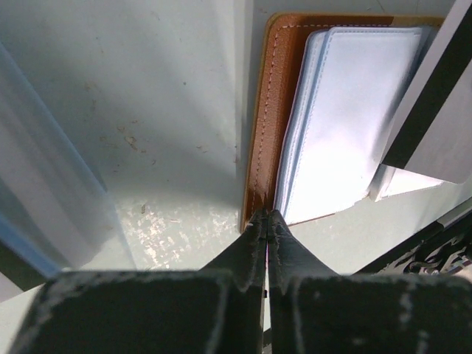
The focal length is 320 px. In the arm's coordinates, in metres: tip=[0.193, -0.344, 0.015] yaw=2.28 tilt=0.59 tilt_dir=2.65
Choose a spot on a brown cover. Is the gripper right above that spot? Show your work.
Brown cover: pixel (289, 27)
Spot straight below the gripper: (259, 207)
Offset right in the picture ≈ 0.012 m
Offset up in the picture ≈ 0.081 m
Picture right, in the arm's axes = (cos(yaw), sin(yaw)) = (cos(2.28), sin(2.28)) = (-0.651, 0.759)
Picture up, in the arm's axes = (-sin(yaw), cos(yaw)) = (-0.759, -0.651)
Move = offset right × picture right + offset up × picture up = 0.012 × (-0.651, 0.759) + 0.081 × (-0.759, -0.651) = (-0.069, -0.044) m
New position = tip + move = (0.193, -0.344) + (-0.069, -0.044) = (0.124, -0.388) m
Length of the move = √((-0.069)² + (-0.044)²) = 0.082 m
Lined up (within 0.02 m)? 0.082 ≥ 0.02, so no
